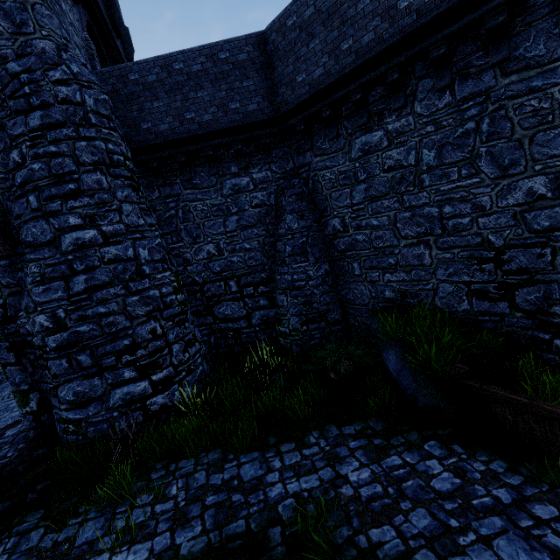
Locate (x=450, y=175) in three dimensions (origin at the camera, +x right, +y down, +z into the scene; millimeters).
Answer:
(4112, -2527, 6766)

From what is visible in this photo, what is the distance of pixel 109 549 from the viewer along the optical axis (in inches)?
171

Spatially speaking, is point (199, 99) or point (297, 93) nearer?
point (297, 93)

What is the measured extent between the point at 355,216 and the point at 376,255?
1.37 m

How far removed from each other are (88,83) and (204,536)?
34.5 ft

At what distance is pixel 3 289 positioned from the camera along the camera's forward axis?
746 centimetres

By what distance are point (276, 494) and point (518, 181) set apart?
7.77 m

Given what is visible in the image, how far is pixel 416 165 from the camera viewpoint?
723 centimetres

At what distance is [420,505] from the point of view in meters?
4.02

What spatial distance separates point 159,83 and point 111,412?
32.9 feet

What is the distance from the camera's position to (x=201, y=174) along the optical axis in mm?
10086

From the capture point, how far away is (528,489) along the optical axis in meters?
3.99

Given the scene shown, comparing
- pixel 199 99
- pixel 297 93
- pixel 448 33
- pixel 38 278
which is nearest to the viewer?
pixel 448 33

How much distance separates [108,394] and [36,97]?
25.1 ft

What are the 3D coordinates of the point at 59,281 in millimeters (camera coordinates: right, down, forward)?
(-5474, 33, 6938)

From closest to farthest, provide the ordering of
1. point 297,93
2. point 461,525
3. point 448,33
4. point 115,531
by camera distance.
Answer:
point 461,525, point 115,531, point 448,33, point 297,93

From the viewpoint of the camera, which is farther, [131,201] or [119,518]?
[131,201]

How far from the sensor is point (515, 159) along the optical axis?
232 inches

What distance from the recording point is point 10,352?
755 centimetres

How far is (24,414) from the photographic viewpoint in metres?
7.76

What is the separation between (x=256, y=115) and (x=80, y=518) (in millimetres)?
10941

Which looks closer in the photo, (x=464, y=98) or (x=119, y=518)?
(x=119, y=518)

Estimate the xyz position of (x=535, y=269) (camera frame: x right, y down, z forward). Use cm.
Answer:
(558, -24, 612)
